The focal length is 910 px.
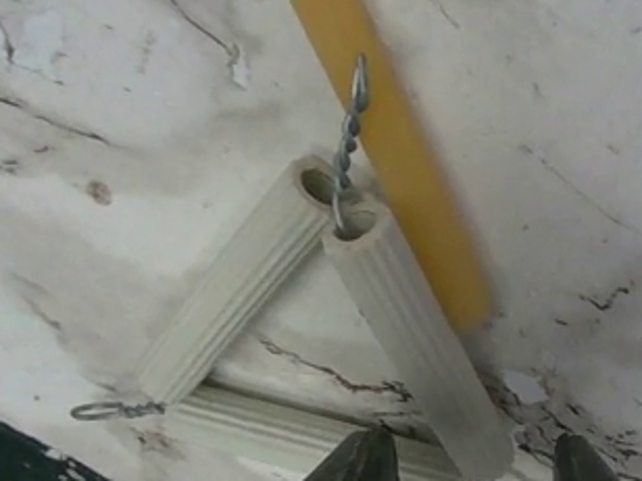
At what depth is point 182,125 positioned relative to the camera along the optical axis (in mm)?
139

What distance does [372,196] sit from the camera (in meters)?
0.13

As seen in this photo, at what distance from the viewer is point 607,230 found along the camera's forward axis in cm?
12.5

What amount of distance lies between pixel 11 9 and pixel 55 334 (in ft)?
0.20

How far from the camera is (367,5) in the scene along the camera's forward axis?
0.12 meters

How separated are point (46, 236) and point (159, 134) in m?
0.03

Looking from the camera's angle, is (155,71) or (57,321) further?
(57,321)

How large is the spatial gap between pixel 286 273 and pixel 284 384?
2.8cm

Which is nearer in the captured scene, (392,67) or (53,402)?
(392,67)

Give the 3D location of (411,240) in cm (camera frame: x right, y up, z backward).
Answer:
(1.4, 0.0, -13.3)

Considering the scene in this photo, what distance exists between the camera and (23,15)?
0.449ft

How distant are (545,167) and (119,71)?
0.06m

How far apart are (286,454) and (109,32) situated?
0.08m

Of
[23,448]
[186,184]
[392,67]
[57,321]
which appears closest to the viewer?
[392,67]

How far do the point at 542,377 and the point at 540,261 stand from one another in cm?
2.4

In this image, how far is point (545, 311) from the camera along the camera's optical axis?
137 mm

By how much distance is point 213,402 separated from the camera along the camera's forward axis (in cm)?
16.9

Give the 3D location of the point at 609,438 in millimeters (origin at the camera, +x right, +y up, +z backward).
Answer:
(49, -34, -147)

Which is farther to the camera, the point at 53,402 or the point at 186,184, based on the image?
the point at 53,402

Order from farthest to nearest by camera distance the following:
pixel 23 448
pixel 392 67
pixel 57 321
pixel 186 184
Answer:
1. pixel 23 448
2. pixel 57 321
3. pixel 186 184
4. pixel 392 67

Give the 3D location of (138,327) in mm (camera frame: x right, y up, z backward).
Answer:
(-31, -16, -167)

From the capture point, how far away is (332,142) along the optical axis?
132mm

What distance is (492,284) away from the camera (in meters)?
0.14
